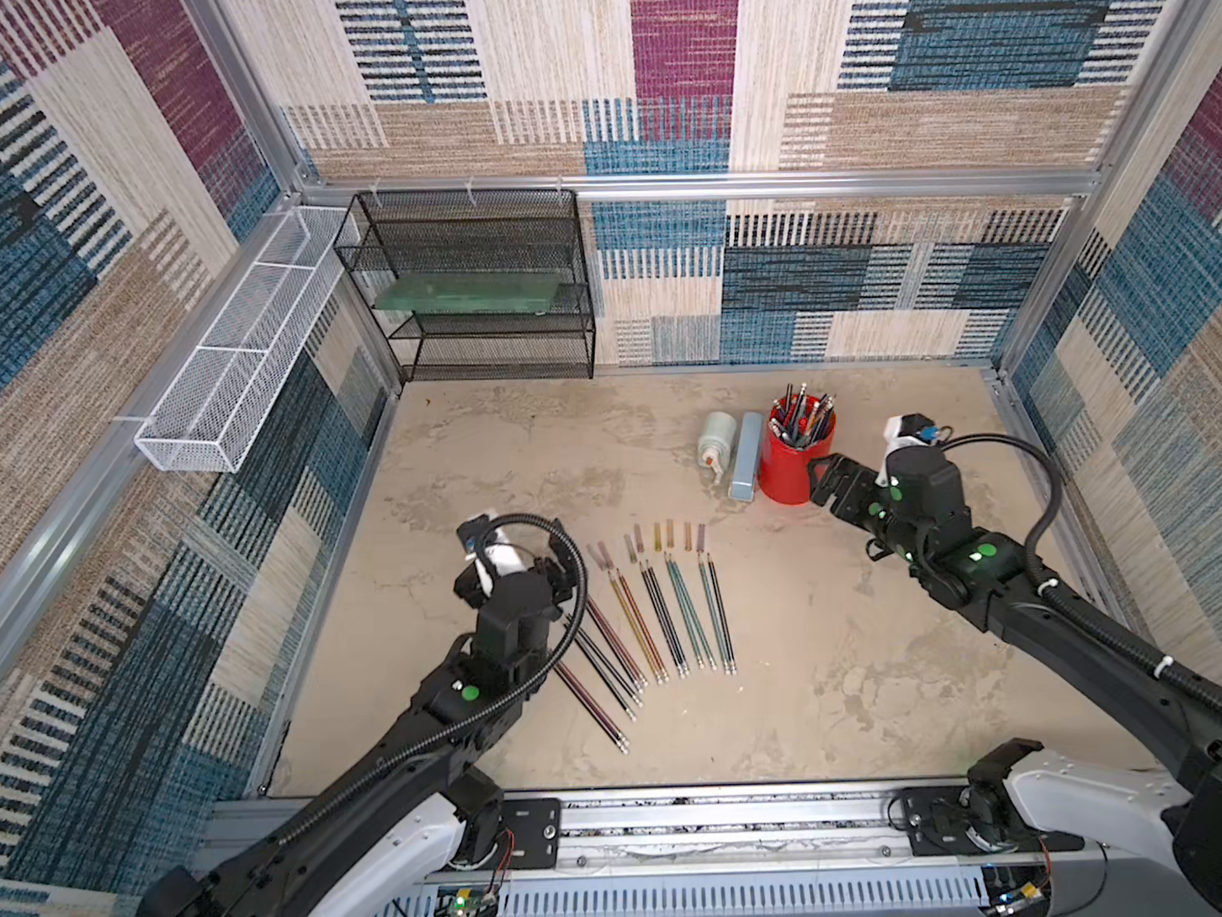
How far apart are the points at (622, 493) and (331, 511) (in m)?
0.48
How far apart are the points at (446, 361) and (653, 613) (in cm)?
66.4
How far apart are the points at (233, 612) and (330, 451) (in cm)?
30.4
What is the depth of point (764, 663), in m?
0.88
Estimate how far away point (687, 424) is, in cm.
115.5
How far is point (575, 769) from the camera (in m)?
0.80
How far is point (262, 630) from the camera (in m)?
0.87
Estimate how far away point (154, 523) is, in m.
0.70
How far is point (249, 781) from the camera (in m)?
0.84
